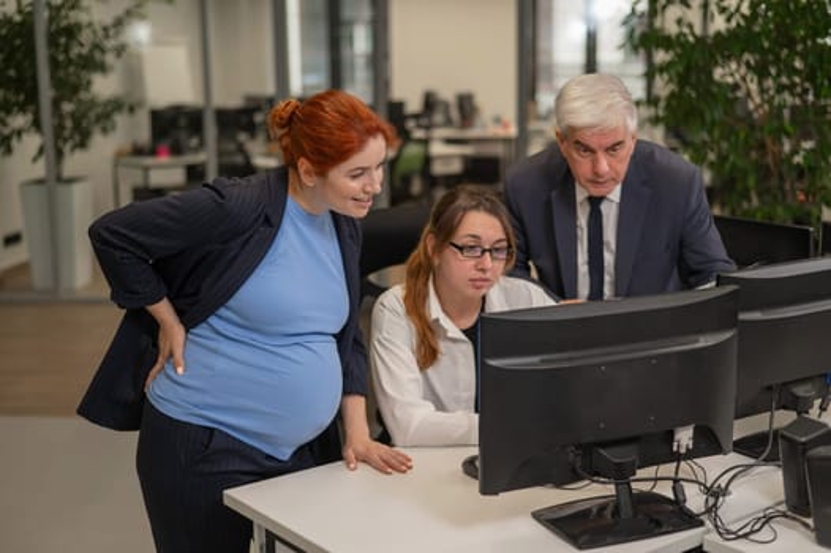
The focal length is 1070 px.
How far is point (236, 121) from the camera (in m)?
7.512
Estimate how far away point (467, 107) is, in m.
10.156
